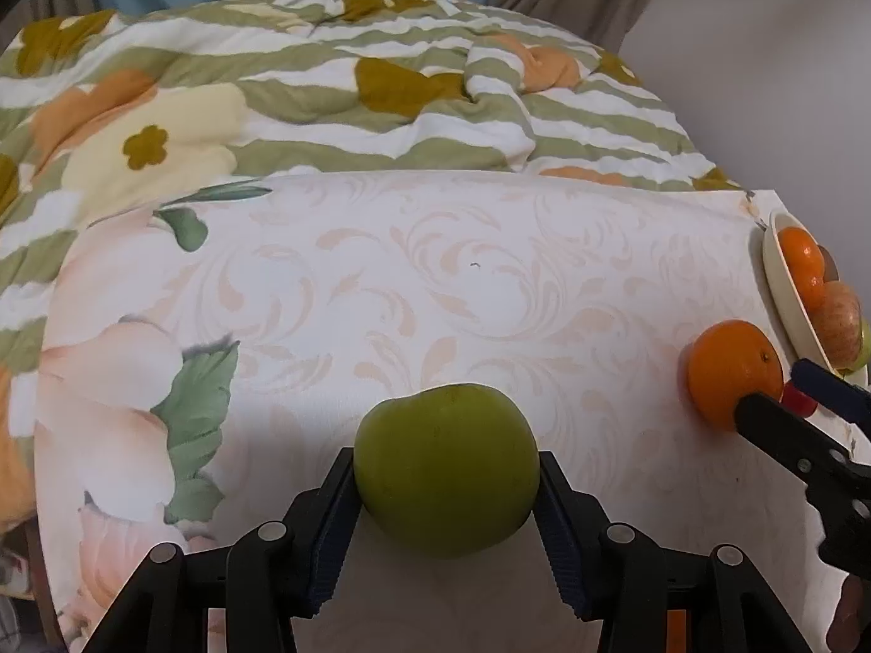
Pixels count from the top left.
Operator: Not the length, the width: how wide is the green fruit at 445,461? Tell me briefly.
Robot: Around 47 mm across.
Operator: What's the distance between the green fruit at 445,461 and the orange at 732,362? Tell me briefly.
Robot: ~145 mm
